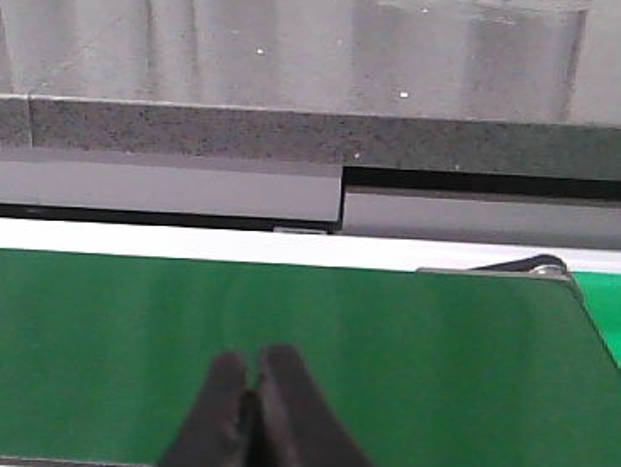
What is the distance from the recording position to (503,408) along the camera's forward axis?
32.7 cm

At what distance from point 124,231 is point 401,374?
30.7 centimetres

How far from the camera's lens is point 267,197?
1.984 feet

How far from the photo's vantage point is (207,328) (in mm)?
363

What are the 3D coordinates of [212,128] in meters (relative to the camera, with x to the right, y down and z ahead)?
(-0.067, -0.072, 0.569)

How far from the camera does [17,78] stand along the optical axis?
593 millimetres

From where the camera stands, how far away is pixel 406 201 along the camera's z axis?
1.994ft

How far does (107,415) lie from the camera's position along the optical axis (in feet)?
1.009

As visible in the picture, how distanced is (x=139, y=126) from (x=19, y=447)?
1.040 ft

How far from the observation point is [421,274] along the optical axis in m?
0.418

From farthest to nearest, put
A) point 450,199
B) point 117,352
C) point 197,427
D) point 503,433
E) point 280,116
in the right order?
point 450,199
point 280,116
point 117,352
point 503,433
point 197,427

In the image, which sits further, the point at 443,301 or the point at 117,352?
the point at 443,301

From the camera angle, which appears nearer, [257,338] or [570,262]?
[257,338]

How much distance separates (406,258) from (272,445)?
50.0 cm

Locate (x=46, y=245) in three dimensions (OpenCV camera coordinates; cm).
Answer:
(-18.1, 0.8, 56.6)

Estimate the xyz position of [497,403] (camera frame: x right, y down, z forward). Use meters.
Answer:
(0.071, 0.064, 0.330)

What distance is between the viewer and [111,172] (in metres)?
0.593

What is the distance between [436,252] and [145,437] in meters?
0.337

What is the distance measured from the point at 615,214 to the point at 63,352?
0.419m

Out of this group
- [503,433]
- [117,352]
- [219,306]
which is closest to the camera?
[503,433]

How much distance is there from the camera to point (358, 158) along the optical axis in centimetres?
57.8

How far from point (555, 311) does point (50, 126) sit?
1.172ft

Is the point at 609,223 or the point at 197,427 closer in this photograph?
the point at 197,427
